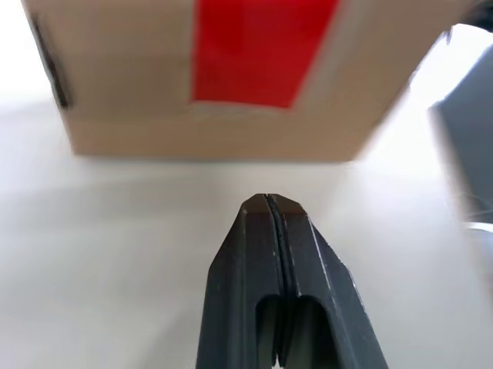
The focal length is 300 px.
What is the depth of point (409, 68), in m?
0.12
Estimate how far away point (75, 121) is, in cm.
12.5
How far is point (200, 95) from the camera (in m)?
0.12
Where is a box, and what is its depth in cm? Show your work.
Location: (182, 100)
Edges: (50, 80), (407, 80)
Apparent size = 407 - 50 = 357 px
Actual size ≈ 13.9 cm
Depth = focal length * actual size / apparent size = 300 * 13.9 / 357 = 11.7 cm
